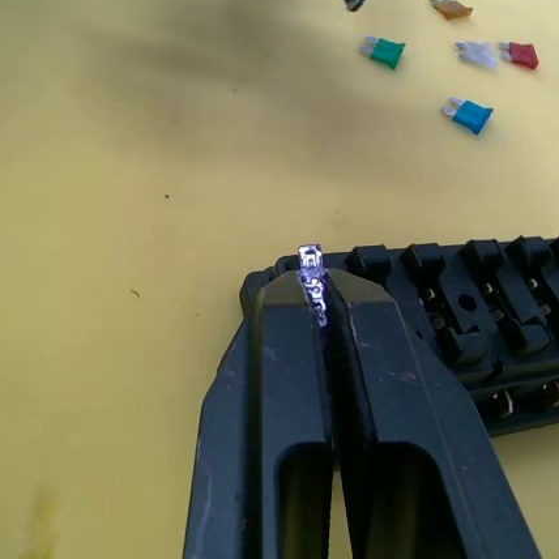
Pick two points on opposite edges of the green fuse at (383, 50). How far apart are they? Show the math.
Physical span ~ 1.9 cm
Edge pixels: (364, 43), (400, 57)
Span in the image = sqrt((400 - 364)**2 + (57 - 43)**2) = 39 px
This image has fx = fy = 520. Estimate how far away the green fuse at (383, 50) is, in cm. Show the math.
Depth = focal length * physical span / span in the image = 520 * 1.9 / 39 = 25.3 cm
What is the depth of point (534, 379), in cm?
13.3
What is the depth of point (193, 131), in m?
0.180
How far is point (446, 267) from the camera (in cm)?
14.0
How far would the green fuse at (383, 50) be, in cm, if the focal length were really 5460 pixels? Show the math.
Depth = focal length * physical span / span in the image = 5460 * 1.9 / 39 = 266.0 cm
